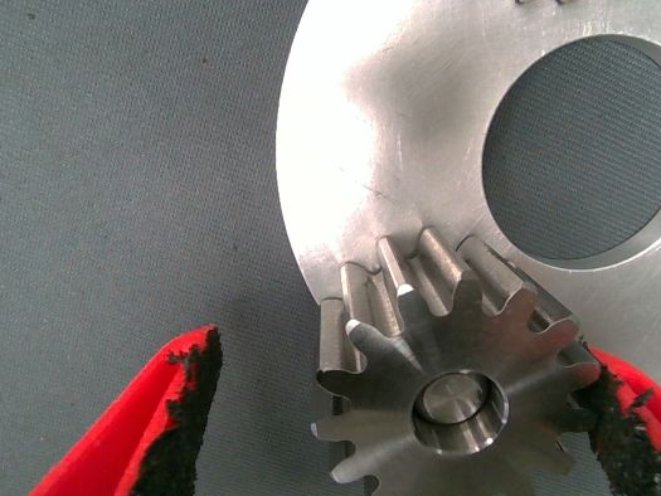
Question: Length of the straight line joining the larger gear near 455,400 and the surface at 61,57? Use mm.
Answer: 106 millimetres

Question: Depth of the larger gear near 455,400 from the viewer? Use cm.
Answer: 9.0 centimetres

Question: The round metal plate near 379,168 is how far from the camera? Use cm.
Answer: 10.4 centimetres

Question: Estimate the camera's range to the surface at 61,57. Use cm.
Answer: 10.4 centimetres

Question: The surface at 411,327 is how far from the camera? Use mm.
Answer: 79 millimetres

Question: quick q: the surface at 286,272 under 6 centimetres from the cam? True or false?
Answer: false

